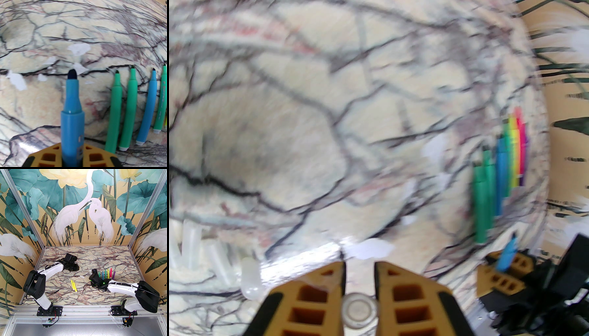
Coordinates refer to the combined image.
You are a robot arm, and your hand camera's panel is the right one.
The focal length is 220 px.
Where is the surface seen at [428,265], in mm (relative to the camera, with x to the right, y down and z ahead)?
(77, 117, 218)

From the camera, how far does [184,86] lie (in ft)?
0.350

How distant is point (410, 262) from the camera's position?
20.5cm

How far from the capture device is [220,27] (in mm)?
112

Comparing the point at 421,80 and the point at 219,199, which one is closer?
the point at 219,199

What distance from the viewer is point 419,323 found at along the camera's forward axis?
0.150 ft

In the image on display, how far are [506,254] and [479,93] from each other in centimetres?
19.7

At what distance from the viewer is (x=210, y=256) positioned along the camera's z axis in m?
0.120

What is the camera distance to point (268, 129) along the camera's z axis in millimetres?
139

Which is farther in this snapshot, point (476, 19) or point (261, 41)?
point (476, 19)

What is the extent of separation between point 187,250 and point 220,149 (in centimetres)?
8.2

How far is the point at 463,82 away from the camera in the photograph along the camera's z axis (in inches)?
8.88

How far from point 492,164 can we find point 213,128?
295mm

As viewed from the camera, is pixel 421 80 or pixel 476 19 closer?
pixel 421 80

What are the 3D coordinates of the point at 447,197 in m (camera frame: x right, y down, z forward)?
(0.094, 0.038, 0.221)

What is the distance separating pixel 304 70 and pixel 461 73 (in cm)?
18.3

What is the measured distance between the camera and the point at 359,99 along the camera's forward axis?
0.168 meters
